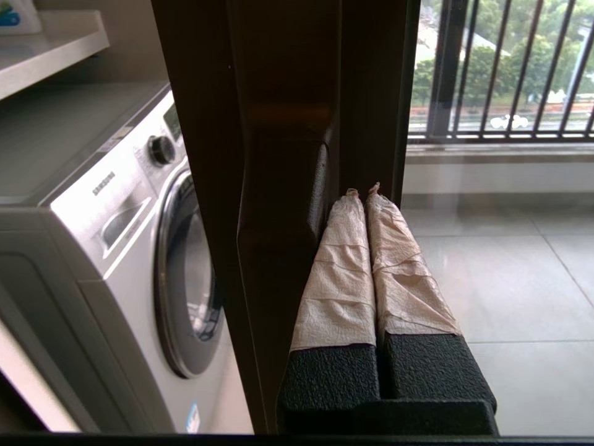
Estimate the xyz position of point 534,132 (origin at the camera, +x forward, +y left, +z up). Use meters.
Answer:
(1.892, -1.163, 0.444)

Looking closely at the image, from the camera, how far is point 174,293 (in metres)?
0.792

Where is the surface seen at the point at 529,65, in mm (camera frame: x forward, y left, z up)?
(1734, -1039, 705)

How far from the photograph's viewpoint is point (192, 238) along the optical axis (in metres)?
0.873

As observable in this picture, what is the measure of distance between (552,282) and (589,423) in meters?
0.599

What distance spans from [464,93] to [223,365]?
5.202 ft

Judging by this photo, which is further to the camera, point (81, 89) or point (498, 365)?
point (498, 365)

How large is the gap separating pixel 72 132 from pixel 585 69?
1996mm

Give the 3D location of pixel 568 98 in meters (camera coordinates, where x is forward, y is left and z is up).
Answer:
(1.779, -1.256, 0.578)

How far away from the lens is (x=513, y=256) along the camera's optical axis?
5.589 ft

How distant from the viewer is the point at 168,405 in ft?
2.650

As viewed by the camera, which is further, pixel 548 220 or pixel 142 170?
pixel 548 220

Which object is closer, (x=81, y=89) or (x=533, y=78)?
(x=81, y=89)

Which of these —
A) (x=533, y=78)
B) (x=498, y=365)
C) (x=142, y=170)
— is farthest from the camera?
(x=533, y=78)

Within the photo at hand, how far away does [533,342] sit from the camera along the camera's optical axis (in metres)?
1.353

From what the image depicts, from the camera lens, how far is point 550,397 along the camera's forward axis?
3.902ft

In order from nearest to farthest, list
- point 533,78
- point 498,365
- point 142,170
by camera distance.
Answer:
point 142,170 < point 498,365 < point 533,78

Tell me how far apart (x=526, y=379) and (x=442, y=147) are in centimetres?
109.8

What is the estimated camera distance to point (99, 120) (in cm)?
73.8

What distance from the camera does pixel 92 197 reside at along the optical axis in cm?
58.5

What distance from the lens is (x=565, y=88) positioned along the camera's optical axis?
1.755 m

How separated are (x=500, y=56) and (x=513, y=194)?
0.640 metres

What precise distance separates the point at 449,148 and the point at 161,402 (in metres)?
1.644
